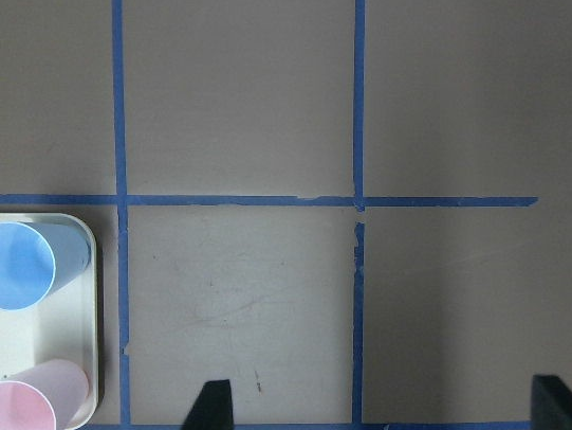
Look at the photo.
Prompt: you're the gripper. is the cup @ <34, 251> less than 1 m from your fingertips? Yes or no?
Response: Yes.

